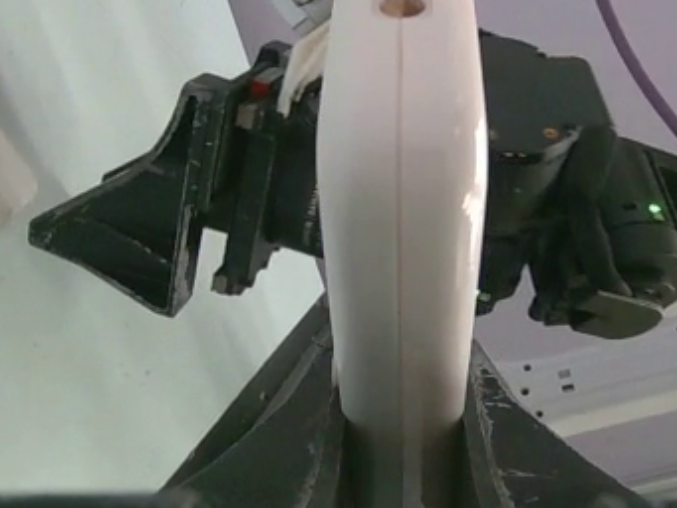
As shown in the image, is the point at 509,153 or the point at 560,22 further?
the point at 560,22

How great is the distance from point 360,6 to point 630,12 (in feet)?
2.476

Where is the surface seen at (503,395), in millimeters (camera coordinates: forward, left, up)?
(108, -23, -20)

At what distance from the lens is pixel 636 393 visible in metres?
0.500

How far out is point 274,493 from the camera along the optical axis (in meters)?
0.078

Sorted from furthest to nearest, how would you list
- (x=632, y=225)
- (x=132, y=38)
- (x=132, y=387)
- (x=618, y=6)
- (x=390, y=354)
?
(x=618, y=6), (x=132, y=38), (x=132, y=387), (x=632, y=225), (x=390, y=354)

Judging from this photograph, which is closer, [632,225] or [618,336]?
[632,225]

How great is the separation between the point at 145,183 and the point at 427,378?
249 mm

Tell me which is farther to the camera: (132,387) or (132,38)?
(132,38)

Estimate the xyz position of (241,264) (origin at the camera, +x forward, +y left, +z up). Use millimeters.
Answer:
(336, 41, -4)

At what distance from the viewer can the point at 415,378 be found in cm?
9.3

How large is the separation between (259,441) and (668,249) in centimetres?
27.0

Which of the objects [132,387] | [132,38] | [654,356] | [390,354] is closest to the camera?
[390,354]

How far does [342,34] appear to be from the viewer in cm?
8.4

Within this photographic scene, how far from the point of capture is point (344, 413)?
0.337 feet

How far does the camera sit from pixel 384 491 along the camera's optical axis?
0.352ft

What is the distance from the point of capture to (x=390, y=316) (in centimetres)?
8.7

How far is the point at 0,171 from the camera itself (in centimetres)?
37.2

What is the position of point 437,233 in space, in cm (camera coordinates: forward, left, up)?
(7.9, -1.0, 0.2)

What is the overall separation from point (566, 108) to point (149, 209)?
172 mm

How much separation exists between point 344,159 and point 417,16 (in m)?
0.021

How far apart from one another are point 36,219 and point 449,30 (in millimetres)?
303

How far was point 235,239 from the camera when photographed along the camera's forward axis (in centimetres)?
33.2
